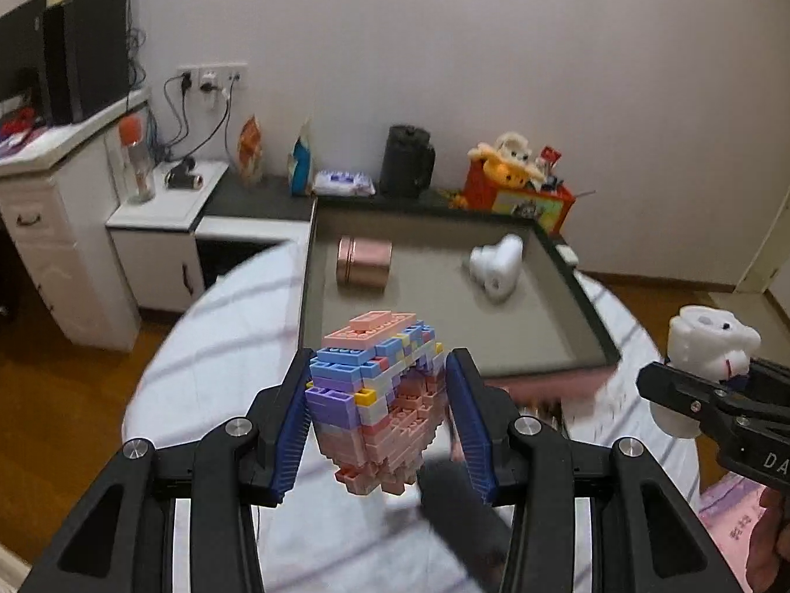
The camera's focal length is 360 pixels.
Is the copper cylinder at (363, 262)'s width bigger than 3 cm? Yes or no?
Yes

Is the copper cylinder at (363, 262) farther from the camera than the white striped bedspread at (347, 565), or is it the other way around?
The farther one is the copper cylinder.

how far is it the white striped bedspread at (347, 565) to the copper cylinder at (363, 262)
I get 0.266 m.

